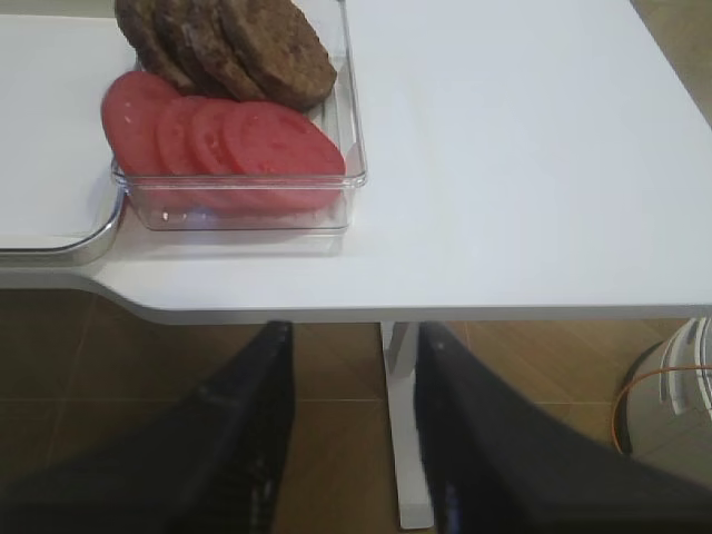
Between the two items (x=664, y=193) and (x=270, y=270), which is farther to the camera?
(x=664, y=193)

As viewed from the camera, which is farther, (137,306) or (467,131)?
(467,131)

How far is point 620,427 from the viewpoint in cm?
105.6

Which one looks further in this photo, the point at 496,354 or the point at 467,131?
the point at 496,354

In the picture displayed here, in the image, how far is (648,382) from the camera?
39.45 inches

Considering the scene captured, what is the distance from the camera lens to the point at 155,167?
291 mm

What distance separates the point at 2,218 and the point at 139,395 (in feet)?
2.639

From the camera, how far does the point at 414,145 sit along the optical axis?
0.386 meters

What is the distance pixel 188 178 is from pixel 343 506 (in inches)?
33.17

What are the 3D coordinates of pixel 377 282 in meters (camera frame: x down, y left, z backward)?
(0.018, -0.011, -0.313)

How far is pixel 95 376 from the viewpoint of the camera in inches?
41.49

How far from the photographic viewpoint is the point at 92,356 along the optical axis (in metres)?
1.078

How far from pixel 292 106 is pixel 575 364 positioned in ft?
3.257

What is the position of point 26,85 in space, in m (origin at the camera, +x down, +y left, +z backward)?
(-0.115, 0.232, -0.382)

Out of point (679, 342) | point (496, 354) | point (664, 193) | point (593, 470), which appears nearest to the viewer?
point (593, 470)

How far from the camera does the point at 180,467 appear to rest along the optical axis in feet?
0.199

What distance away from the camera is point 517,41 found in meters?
0.476

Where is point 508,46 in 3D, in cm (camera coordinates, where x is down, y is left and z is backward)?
(-17.5, -12.9, -46.9)

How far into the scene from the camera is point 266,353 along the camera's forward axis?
0.325 ft

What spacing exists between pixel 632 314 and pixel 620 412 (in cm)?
85.8

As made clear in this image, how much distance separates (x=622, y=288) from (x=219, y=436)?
12.43 inches

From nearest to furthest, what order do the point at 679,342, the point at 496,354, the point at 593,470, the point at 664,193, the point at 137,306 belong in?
the point at 593,470 < the point at 137,306 < the point at 664,193 < the point at 679,342 < the point at 496,354

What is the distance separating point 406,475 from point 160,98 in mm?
835
